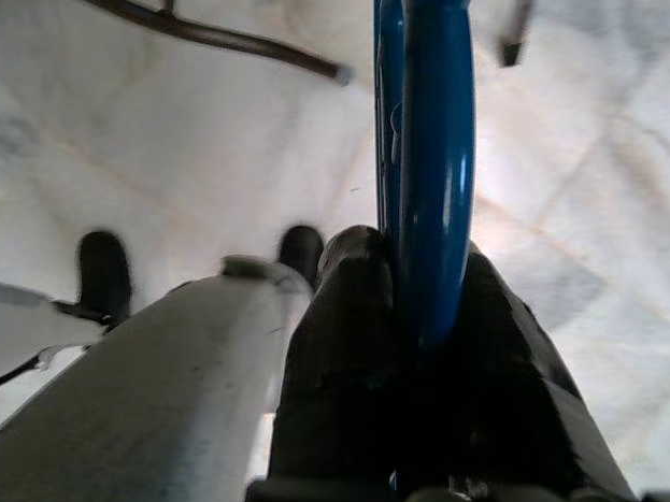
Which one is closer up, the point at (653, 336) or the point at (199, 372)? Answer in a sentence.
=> Out of the point at (653, 336) and the point at (199, 372), closest to the camera is the point at (199, 372).
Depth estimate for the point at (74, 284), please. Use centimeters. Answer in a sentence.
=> The point at (74, 284) sits 59.4cm from the camera.
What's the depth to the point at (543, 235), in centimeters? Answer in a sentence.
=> Relative to the camera, the point at (543, 235) sits at a depth of 60.9cm.
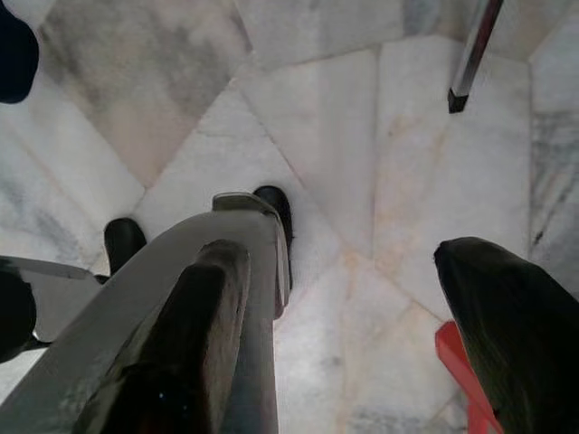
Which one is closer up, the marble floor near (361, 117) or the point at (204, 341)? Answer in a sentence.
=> Out of the marble floor near (361, 117) and the point at (204, 341), closest to the camera is the point at (204, 341).
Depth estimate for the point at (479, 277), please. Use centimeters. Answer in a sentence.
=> The point at (479, 277) sits 7.8cm from the camera.
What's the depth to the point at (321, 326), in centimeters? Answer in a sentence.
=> Relative to the camera, the point at (321, 326) sits at a depth of 63.7cm.
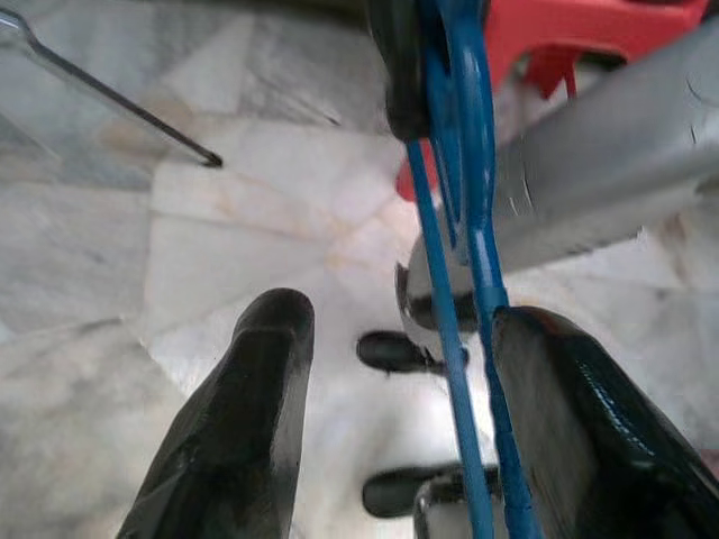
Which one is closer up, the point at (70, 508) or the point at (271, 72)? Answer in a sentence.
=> Out of the point at (70, 508) and the point at (271, 72), closest to the camera is the point at (70, 508).
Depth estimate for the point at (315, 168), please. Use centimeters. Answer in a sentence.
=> The point at (315, 168) sits 89.9cm from the camera.
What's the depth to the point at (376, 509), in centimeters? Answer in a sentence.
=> Relative to the camera, the point at (376, 509) sits at a depth of 68.3cm.
